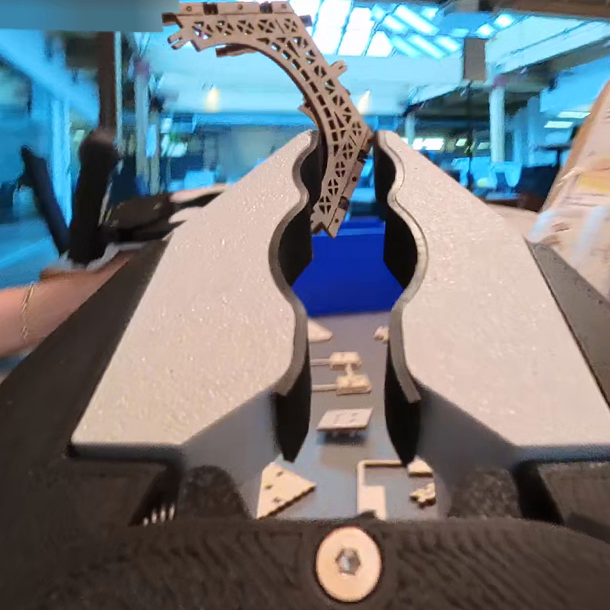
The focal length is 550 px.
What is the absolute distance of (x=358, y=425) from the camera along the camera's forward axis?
0.372 metres

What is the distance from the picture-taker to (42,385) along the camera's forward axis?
0.077m

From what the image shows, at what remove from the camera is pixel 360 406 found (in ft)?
1.407

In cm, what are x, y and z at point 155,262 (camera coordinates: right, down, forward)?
(-2.4, -0.8, 9.2)

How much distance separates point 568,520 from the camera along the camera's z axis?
0.200 ft

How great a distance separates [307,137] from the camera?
0.387 feet

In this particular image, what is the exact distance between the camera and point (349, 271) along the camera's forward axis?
67.6cm

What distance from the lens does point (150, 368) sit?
3.04 inches

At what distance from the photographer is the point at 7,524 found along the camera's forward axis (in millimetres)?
65

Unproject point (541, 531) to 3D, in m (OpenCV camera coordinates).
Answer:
(0.023, 0.020, 0.057)

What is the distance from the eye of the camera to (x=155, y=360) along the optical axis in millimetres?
78
